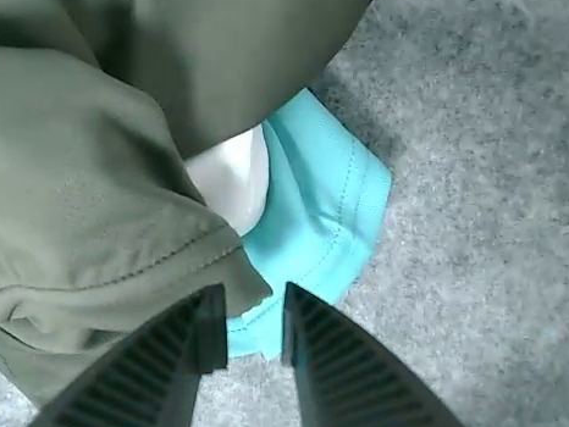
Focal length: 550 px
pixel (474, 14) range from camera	22 centimetres.
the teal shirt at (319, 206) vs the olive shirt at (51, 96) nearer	The olive shirt.
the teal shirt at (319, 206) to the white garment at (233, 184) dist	4 centimetres.
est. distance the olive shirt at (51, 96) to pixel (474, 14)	17 centimetres.
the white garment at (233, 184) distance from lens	17 centimetres.
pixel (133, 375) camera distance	10 centimetres.
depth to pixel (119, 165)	13 centimetres.
